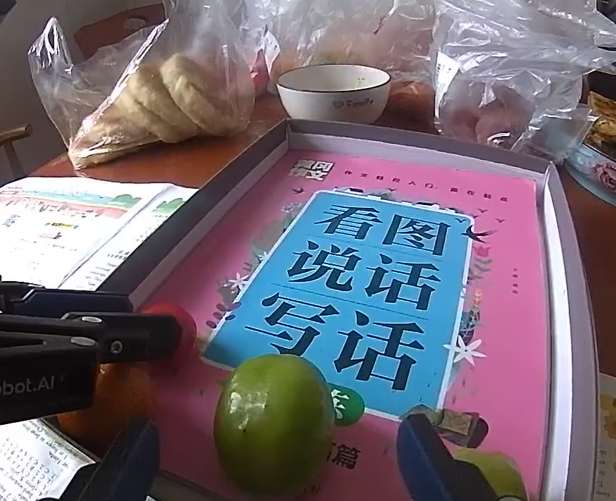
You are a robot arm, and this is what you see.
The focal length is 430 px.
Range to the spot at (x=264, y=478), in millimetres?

Roughly 123 mm

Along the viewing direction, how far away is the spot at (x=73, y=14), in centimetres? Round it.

Roughly 97 cm

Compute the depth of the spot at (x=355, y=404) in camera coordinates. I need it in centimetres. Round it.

Roughly 17 cm

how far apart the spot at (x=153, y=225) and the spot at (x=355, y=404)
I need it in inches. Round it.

Roughly 8 in

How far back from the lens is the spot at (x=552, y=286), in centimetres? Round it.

Roughly 23 cm

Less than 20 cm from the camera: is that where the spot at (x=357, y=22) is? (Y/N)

N

